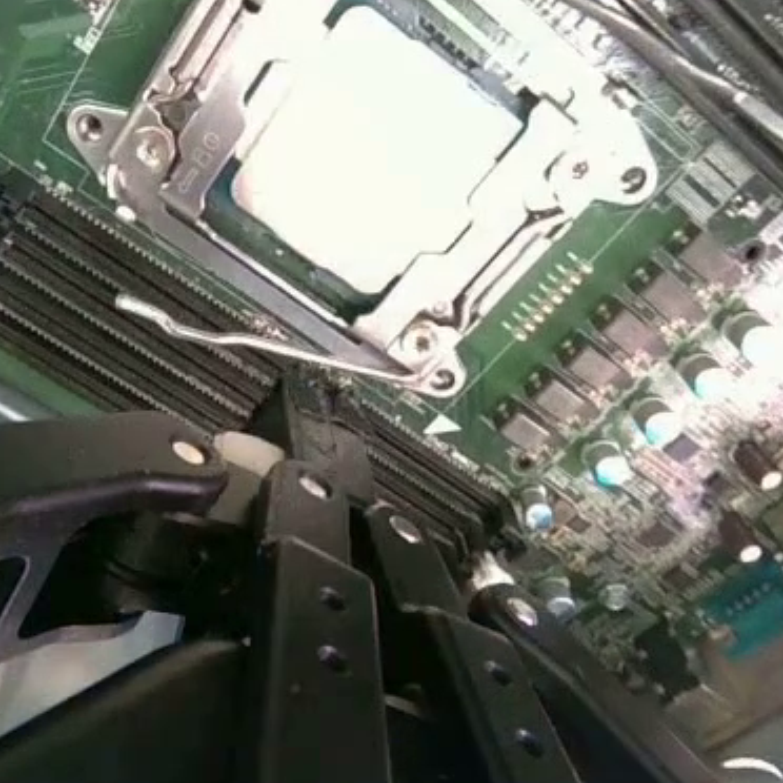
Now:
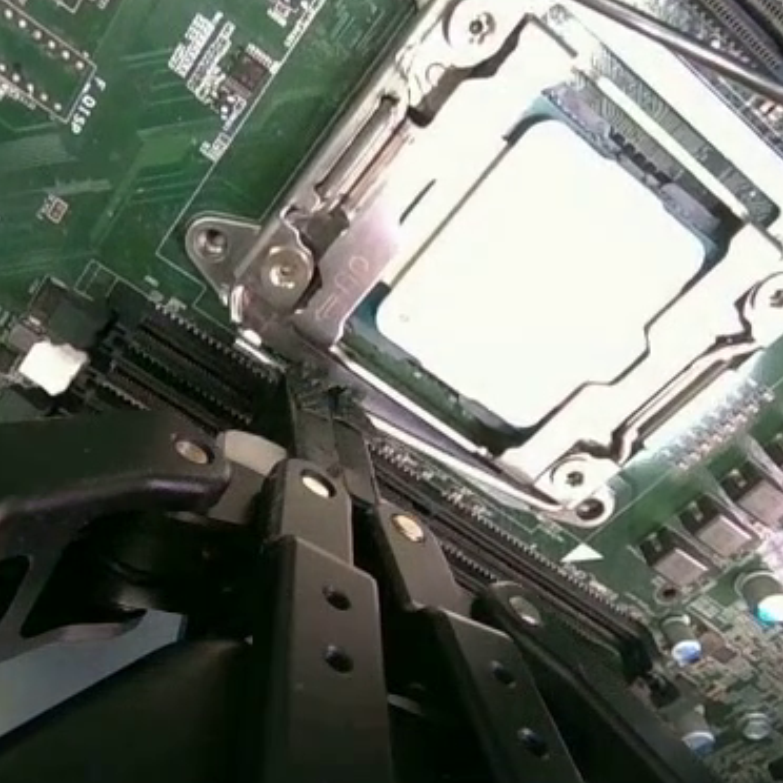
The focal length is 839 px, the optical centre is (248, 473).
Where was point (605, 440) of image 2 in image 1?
[446, 310]
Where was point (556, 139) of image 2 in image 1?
[369, 23]
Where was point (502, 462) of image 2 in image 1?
[356, 330]
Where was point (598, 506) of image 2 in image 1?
[450, 377]
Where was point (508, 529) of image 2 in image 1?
[373, 401]
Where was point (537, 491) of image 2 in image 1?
[392, 359]
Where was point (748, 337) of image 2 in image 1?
[559, 210]
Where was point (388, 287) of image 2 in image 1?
[240, 161]
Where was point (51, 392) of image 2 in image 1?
out of view
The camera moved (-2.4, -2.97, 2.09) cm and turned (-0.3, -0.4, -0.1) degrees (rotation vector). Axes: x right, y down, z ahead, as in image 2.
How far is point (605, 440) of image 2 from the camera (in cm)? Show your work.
Same point in image 1: (446, 310)
Lens distortion: small
Without the rotation = (446, 310) rotated by (0.3, 0.4, 0.1) degrees = (453, 306)
Disparity in x = 453 - 605 = -152 px
Pixels from centre = 453 - 248 = 205 px
Depth = (focal length * move right - pixels from centre * move ahead) / disparity = (839 * (-2.4) - 205 * 2.09) / (-152) = (-2013.6 - 428.45) / (-152) = -2442.05 / (-152) = 16.1 cm
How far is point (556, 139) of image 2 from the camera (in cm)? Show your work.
Same point in image 1: (369, 23)
Lens distortion: small
Without the rotation = (369, 23) rotated by (0.3, 0.4, 0.1) degrees = (376, 17)
Disparity in x = 376 - 556 = -180 px
Pixels from centre = 376 - 248 = 128 px
Depth = (focal length * move right - pixels from centre * move ahead) / disparity = (839 * (-2.4) - 128 * 2.09) / (-180) = (-2013.6 - 267.52) / (-180) = -2281.12 / (-180) = 12.7 cm
